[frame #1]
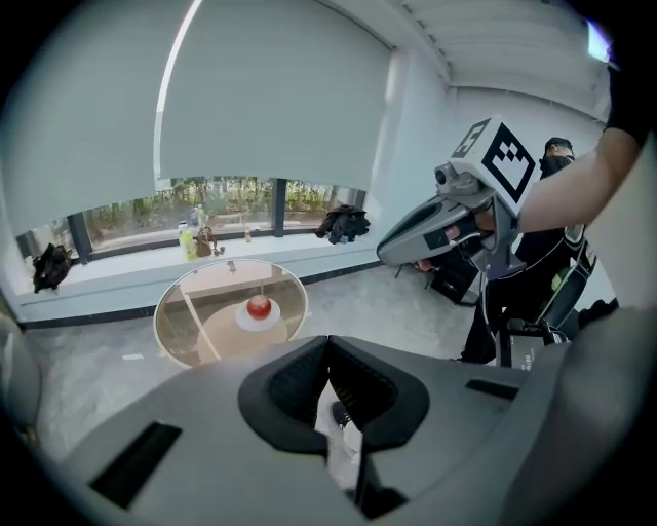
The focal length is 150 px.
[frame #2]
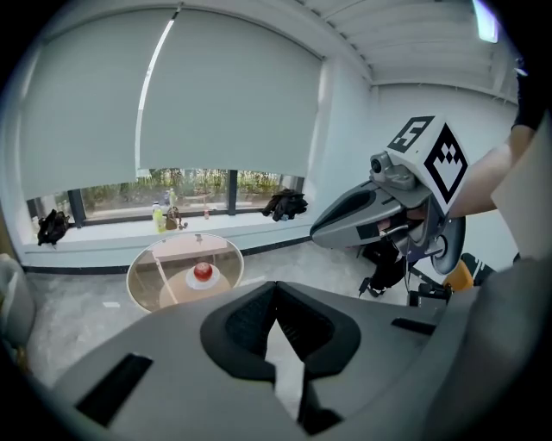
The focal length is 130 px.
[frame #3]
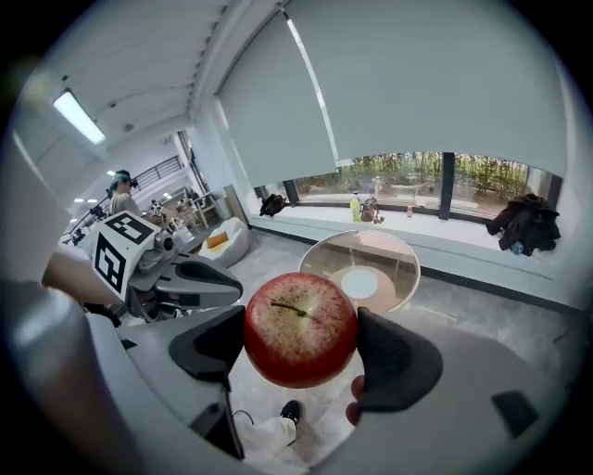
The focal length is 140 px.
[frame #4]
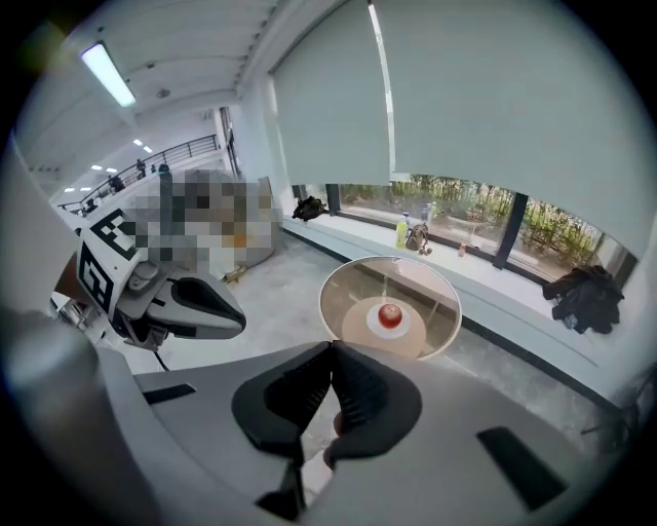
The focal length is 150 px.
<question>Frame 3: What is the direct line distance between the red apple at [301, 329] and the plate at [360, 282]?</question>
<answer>~60 cm</answer>
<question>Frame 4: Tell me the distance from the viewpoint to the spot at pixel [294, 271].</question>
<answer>~173 cm</answer>
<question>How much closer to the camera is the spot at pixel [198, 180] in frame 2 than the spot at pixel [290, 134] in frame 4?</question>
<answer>45 cm</answer>
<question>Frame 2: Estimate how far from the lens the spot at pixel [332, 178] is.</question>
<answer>~175 cm</answer>
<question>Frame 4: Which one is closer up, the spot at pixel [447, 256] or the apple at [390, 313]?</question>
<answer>the apple at [390, 313]</answer>
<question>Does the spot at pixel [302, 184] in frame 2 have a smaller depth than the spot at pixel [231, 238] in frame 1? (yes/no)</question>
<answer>no</answer>
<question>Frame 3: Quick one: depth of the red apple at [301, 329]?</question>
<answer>~7 cm</answer>
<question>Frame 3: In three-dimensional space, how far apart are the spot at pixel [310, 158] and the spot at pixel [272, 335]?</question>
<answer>~158 cm</answer>
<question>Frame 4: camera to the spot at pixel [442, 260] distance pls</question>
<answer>~93 cm</answer>
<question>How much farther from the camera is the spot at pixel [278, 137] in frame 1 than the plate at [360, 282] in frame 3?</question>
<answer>37 cm</answer>
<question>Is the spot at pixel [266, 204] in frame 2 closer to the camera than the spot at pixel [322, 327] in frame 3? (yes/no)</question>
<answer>no</answer>
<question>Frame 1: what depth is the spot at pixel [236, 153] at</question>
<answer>~86 cm</answer>
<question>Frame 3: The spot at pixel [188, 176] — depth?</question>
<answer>~565 cm</answer>
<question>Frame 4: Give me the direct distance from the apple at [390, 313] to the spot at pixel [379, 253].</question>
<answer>~85 cm</answer>
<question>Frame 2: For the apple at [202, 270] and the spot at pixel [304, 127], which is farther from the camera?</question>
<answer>the spot at pixel [304, 127]</answer>
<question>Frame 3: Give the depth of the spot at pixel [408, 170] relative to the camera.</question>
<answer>~98 cm</answer>
